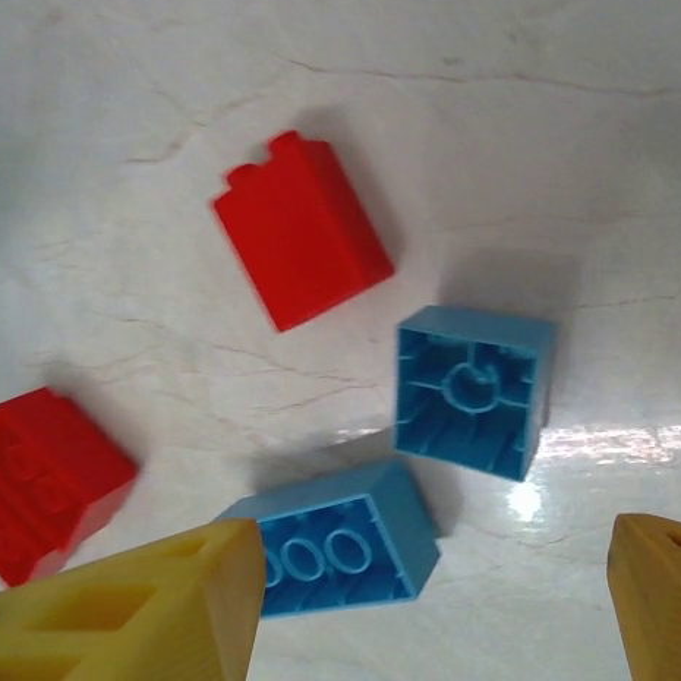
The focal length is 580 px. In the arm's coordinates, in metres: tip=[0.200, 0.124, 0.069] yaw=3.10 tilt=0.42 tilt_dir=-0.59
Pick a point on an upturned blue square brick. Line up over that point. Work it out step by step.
Upturned blue square brick: at (473, 391)
Going straight down, the gripper lands at: (497, 444)
Offset right in the picture ≈ -0.008 m
Offset up in the picture ≈ 0.010 m
Picture right, in the arm's axes = (cos(yaw), sin(yaw)) = (cos(3.10), sin(3.10)) = (-0.999, 0.042)
Picture up, in the arm's axes = (-sin(yaw), cos(yaw)) = (-0.042, -0.999)
Move = offset right · picture right + offset up · picture up = -0.008 · (-0.999, 0.042) + 0.010 · (-0.042, -0.999) = (0.008, -0.010) m
Goal = tip + move = (0.200, 0.124) + (0.008, -0.010) = (0.208, 0.114) m
Length of the move = √(0.008² + (-0.010)²) = 0.013 m
Already lined up (within 0.02 m)? 0.013 < 0.02, so yes
